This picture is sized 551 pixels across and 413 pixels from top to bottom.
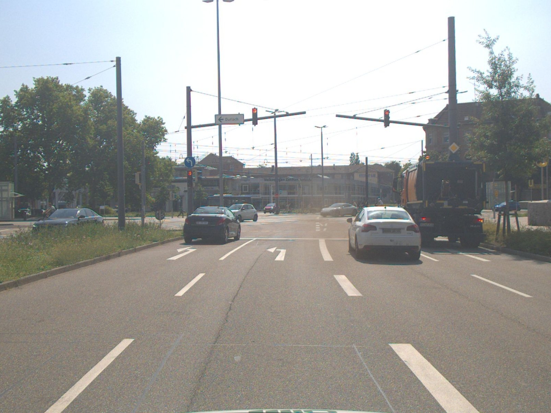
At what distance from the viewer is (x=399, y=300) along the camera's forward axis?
8969 mm

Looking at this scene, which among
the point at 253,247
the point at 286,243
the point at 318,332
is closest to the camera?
the point at 318,332

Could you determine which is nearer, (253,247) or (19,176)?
(253,247)

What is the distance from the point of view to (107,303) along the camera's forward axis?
853cm

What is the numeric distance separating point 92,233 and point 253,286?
1015cm

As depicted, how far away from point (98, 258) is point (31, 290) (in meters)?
4.26

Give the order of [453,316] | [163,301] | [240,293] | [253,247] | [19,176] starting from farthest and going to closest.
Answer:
[19,176]
[253,247]
[240,293]
[163,301]
[453,316]

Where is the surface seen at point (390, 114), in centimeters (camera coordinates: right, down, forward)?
(596, -455, 2905)

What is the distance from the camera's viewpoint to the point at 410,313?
317 inches

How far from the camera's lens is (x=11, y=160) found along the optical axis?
258ft

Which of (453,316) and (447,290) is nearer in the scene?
(453,316)

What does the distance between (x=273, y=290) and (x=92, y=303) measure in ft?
10.4

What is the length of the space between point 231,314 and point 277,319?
746 mm

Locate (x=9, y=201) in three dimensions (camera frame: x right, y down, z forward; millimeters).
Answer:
(-30130, -566, 62358)

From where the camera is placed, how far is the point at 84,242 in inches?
597

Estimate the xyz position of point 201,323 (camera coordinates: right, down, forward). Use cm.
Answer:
(-96, 144, 719)

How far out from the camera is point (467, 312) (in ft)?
26.7

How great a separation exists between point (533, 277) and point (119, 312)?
8848 mm

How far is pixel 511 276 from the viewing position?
1225 centimetres

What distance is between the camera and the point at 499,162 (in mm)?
20403

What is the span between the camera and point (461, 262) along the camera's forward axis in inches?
589

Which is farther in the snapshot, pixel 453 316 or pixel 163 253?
pixel 163 253

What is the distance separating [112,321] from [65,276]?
4.78 metres
